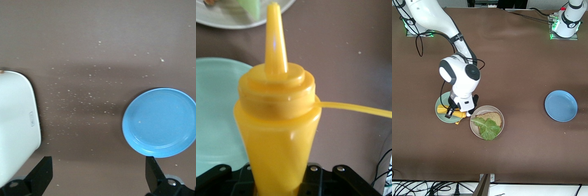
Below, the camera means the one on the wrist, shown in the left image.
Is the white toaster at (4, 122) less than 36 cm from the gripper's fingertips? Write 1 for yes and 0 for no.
1
